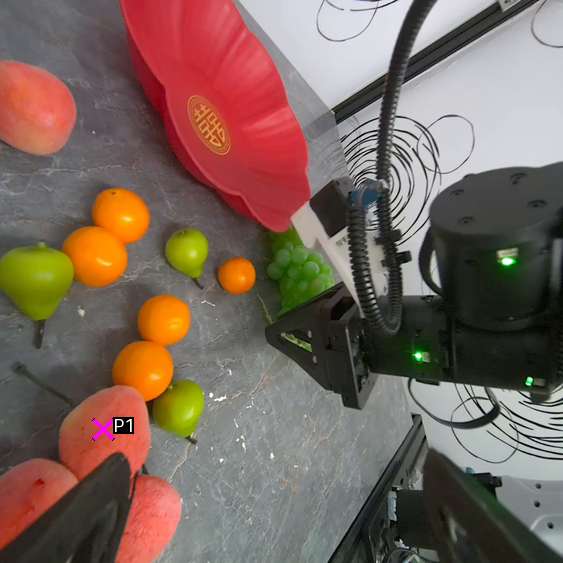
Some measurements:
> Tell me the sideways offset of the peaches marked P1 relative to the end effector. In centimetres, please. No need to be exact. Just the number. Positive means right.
-8
